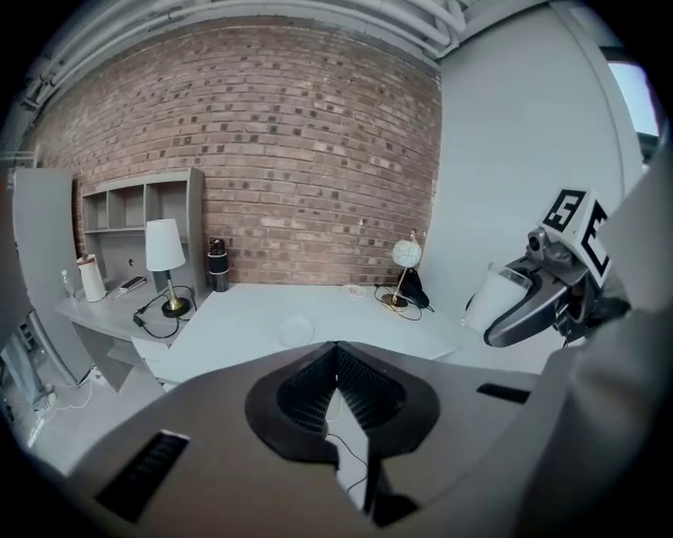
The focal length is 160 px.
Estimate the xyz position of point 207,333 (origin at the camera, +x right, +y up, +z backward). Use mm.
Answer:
(-432, -224, -429)

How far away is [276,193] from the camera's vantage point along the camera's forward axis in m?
0.699

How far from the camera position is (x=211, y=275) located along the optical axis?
634 mm

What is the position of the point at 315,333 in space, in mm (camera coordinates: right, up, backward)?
(-68, -237, -543)

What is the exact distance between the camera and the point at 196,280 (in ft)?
1.981

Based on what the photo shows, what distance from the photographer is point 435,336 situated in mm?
584

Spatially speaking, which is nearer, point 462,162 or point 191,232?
point 191,232

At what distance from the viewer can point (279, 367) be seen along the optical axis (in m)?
0.065

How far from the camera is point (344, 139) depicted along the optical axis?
2.235 ft

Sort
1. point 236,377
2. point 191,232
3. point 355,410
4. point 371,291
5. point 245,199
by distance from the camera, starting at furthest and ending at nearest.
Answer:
1. point 371,291
2. point 245,199
3. point 191,232
4. point 355,410
5. point 236,377

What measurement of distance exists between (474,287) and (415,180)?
71.7 centimetres

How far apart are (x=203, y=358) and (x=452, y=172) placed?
57.82 inches

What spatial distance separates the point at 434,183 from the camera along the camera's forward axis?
2.926 ft

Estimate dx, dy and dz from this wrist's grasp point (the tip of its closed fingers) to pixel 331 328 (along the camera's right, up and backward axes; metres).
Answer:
(-0.019, -0.178, -0.472)

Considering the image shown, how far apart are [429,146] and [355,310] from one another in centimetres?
113.3

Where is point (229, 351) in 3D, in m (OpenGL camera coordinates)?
(-0.317, -0.252, -0.393)

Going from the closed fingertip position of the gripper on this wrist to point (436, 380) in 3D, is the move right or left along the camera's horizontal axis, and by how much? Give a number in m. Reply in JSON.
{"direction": "right", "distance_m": 0.032}

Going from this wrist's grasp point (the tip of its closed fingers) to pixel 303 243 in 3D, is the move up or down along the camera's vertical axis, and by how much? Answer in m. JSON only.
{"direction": "up", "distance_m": 0.186}

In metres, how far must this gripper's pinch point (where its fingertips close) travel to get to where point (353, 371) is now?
0.032

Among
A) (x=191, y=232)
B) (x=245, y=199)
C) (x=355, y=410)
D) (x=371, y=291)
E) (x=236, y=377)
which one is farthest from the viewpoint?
(x=371, y=291)

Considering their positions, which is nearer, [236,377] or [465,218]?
[236,377]

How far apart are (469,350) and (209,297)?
129.5 centimetres

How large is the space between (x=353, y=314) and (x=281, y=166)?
0.778m

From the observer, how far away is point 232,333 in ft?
1.514

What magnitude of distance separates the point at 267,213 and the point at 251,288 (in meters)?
0.392

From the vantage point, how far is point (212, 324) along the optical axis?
0.476m

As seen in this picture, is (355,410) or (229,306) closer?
(355,410)
